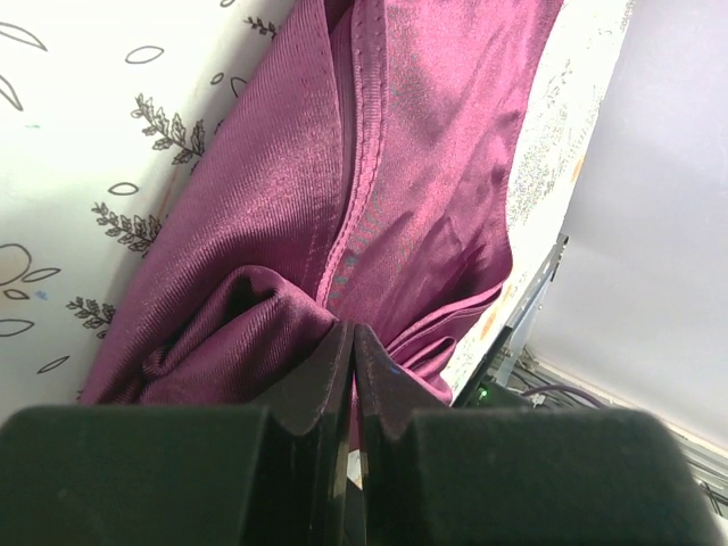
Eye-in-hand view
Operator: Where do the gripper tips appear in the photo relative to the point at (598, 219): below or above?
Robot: below
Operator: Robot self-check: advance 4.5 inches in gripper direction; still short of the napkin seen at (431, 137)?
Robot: no
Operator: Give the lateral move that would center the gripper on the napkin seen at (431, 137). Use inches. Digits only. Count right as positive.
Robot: +1.2
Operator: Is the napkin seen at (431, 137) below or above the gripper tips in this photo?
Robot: above
